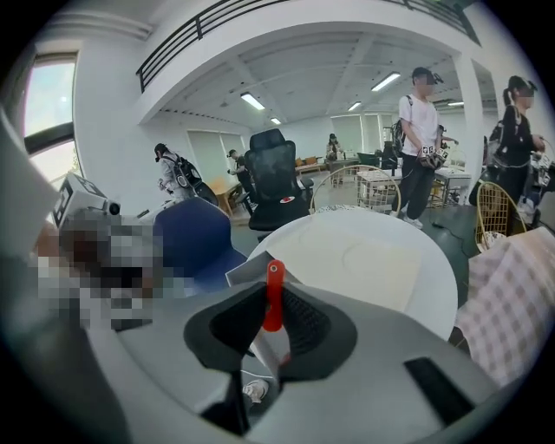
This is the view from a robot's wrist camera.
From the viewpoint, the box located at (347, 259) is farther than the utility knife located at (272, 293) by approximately 8.7 centimeters.
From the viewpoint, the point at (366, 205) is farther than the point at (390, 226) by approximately 122.2 centimeters.
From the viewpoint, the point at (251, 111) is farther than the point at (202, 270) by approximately 287.3 centimeters.
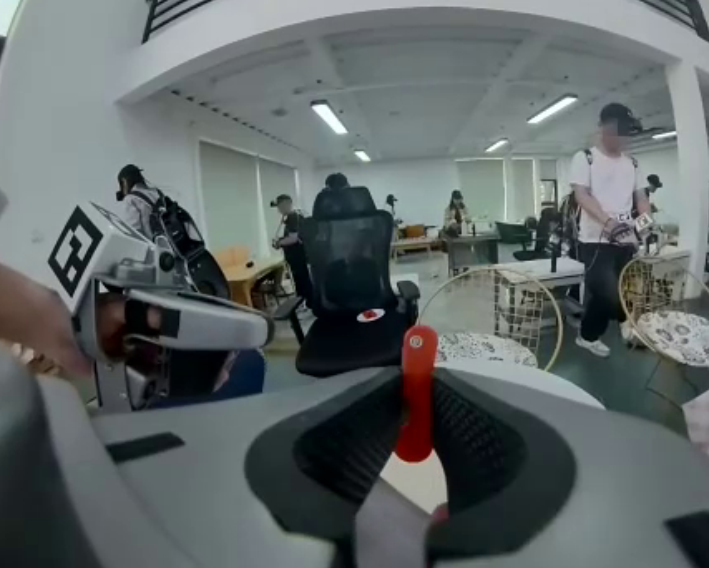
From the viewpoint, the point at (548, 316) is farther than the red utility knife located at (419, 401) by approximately 155.5 centimeters.
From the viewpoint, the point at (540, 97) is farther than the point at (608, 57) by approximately 124.1 centimeters.
